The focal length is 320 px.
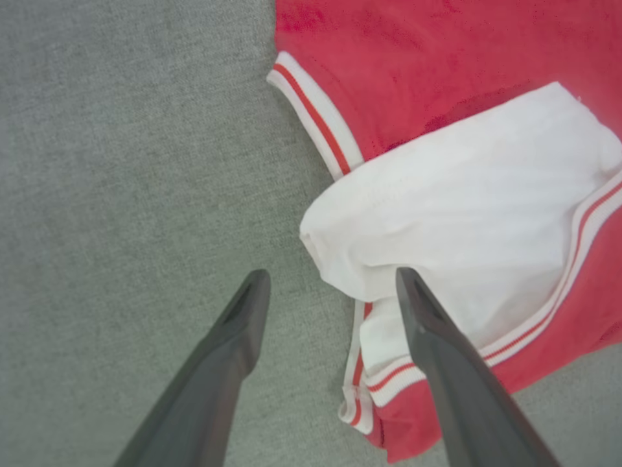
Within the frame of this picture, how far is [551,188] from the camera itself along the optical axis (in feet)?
0.495

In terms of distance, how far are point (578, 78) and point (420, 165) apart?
10.5 cm

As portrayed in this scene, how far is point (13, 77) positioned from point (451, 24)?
21.5 cm

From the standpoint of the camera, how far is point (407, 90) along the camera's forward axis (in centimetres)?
14.5

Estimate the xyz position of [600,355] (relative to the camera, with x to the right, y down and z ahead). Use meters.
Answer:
(0.171, 0.073, 0.168)

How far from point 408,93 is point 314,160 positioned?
5.6cm

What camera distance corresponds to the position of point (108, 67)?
0.492 feet

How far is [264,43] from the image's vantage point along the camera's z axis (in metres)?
0.147

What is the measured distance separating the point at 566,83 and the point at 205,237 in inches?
7.92

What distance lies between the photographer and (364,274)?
0.494ft

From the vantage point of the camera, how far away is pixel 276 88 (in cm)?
14.8

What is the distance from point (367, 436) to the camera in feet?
0.562

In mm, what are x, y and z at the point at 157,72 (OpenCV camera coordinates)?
(-73, -76, 149)

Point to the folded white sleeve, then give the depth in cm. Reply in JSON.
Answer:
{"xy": [470, 213], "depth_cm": 14.8}

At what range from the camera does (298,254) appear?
156 mm
